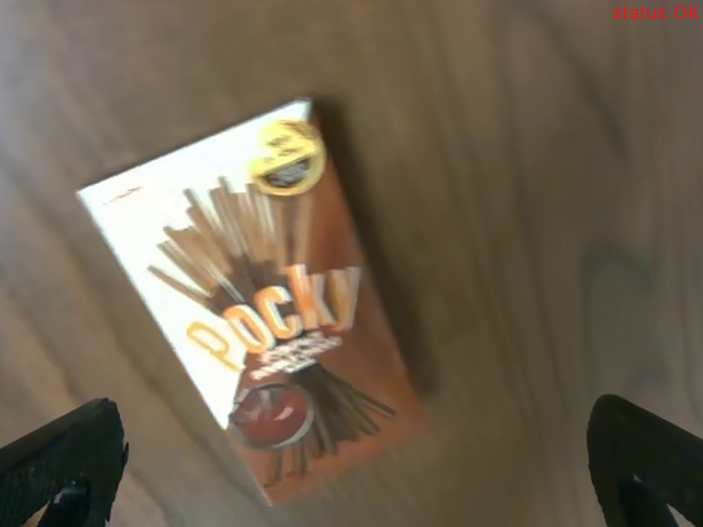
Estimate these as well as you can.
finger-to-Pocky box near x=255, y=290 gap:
3.3 inches
